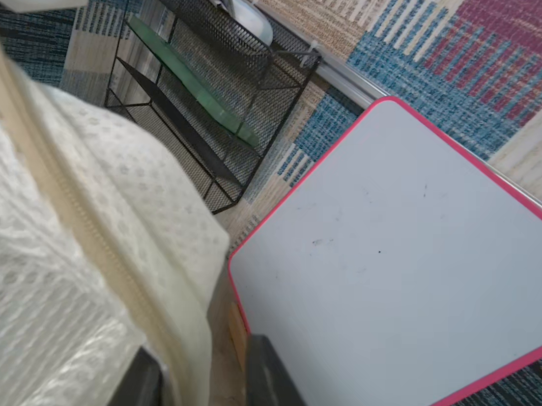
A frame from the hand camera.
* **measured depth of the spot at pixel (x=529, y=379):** 19.2 in.
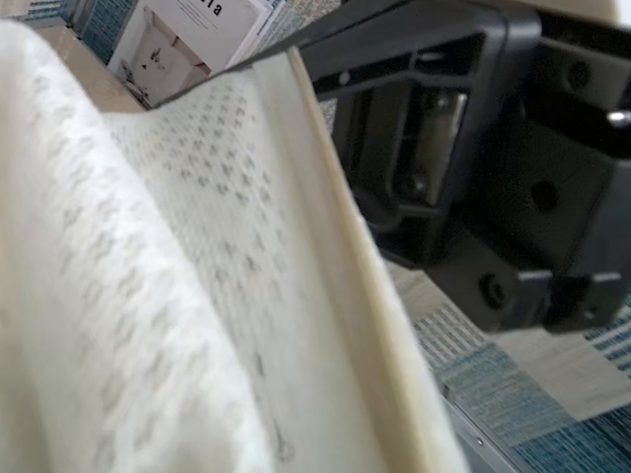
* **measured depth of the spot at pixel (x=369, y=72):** 4.9 in.
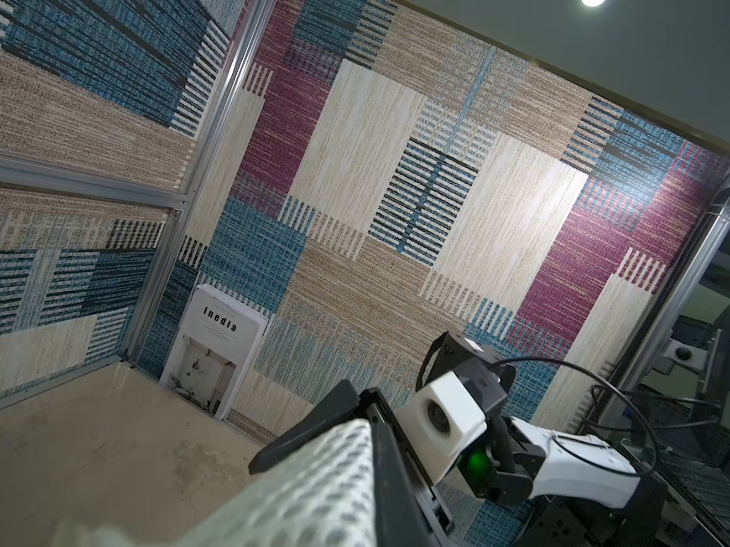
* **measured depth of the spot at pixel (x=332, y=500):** 2.5 in.
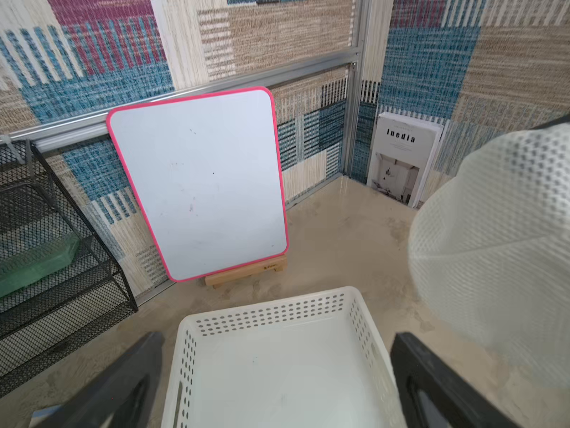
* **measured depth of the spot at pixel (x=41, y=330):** 17.1 in.
